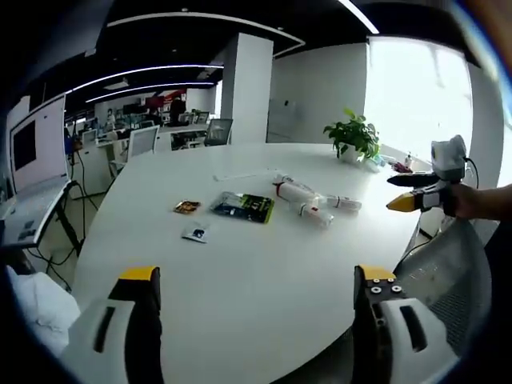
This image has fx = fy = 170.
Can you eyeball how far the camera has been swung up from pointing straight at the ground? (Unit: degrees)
63 deg
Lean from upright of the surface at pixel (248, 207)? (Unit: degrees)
89 deg
